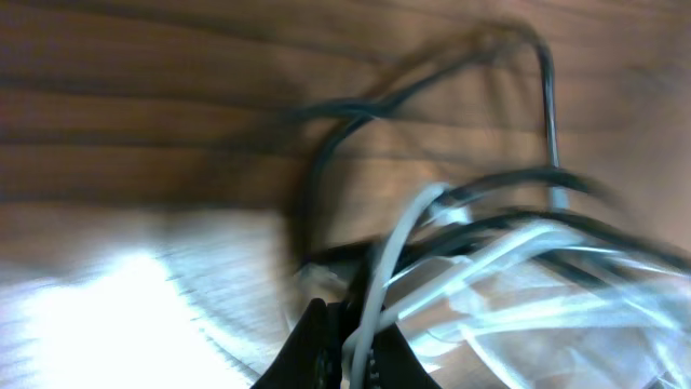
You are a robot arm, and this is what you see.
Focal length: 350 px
Give me the direct distance from the surface at x=11, y=168 to the surface at x=538, y=152.
[1] 0.718 meters
[2] 0.205 meters
[3] 0.110 meters
[4] 0.384 meters
[2]

Give me the direct distance from the surface at x=98, y=66 to the surface at x=421, y=122.
[1] 0.066 meters
[2] 0.101 meters
[2]

Give me the direct distance from the surface at x=396, y=193 to the surface at x=493, y=97.
[1] 0.284 meters
[2] 0.132 meters
[3] 0.029 meters
[4] 0.061 meters
[4]

depth check: the surface at x=493, y=97 beyond the surface at x=538, y=152?
[1] No
[2] Yes
[1]

